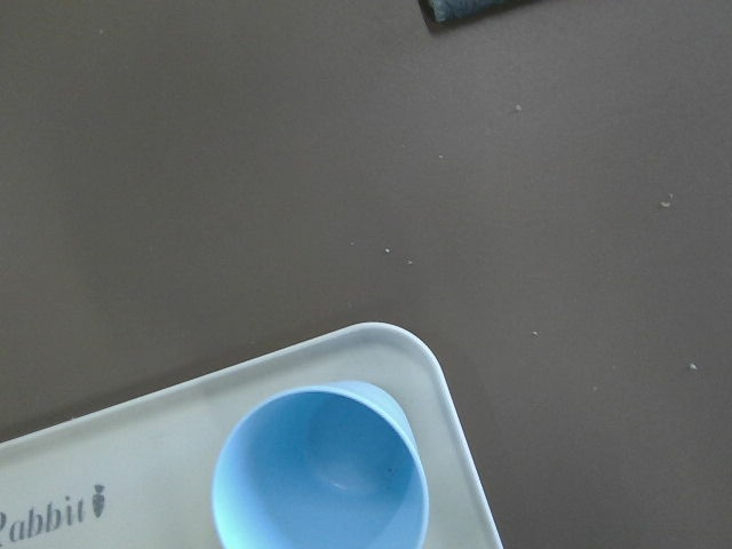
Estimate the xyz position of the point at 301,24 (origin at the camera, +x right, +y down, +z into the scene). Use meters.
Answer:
(-0.035, -0.132, 0.281)

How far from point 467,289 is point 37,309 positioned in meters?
0.235

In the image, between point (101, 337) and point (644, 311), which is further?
point (101, 337)

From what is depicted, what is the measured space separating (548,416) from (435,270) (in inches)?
3.50

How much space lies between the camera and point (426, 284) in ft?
0.871

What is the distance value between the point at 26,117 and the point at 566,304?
31.1 cm

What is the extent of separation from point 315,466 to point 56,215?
197 mm

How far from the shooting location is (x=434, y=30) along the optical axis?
0.271m

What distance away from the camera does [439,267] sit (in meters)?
0.265

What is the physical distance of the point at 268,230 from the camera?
0.278 meters

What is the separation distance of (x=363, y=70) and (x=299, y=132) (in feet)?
0.151

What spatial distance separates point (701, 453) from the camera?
0.804 feet

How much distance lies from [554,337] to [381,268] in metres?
0.091

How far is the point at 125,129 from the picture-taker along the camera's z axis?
0.291m

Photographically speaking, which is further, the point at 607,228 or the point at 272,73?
the point at 272,73

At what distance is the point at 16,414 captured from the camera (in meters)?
0.290

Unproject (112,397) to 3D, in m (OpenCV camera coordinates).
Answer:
(-0.137, 0.067, 0.284)

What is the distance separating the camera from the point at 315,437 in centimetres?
26.4

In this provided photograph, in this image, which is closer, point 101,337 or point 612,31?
point 612,31

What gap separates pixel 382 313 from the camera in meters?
0.268

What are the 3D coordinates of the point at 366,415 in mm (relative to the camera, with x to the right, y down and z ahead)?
(0, 70, 260)
